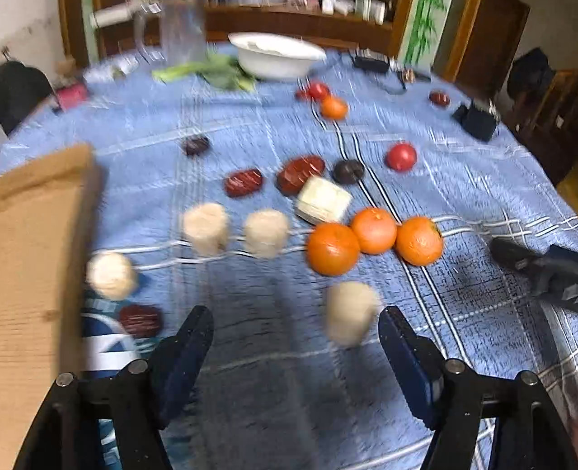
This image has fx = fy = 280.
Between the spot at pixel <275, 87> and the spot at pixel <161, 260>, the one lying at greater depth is the spot at pixel <275, 87>.
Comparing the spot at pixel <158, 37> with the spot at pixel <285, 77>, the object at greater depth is the spot at pixel <158, 37>.
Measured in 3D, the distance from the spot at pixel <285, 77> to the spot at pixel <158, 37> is 83.9 centimeters.
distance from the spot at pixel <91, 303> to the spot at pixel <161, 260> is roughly 5.7 centimeters
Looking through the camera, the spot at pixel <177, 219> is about 19.3 centimeters away.
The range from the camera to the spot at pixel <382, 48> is 79.3 centimeters.
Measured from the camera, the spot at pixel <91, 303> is 14.2 centimeters away.
